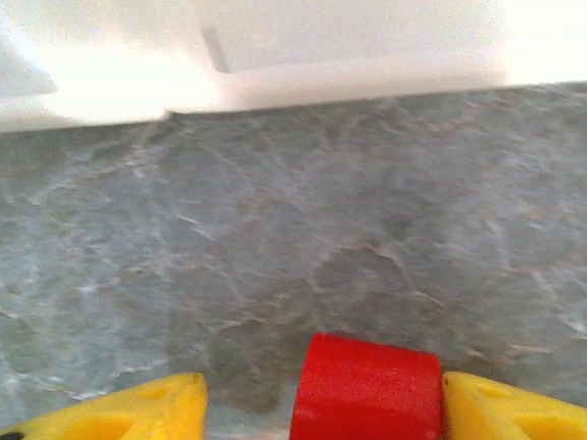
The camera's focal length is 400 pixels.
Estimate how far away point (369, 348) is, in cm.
9.4
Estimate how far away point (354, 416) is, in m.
0.080
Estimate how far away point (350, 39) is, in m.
0.065
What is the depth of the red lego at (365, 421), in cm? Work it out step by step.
True size ~ 3.0 cm
Edges: (294, 410), (439, 433)
Size in pixels = sqrt((439 - 294)**2 + (433 - 410)**2) = 147 px
Depth = focal length * true size / size in pixels = 400 * 3.0 / 147 = 8.2 cm
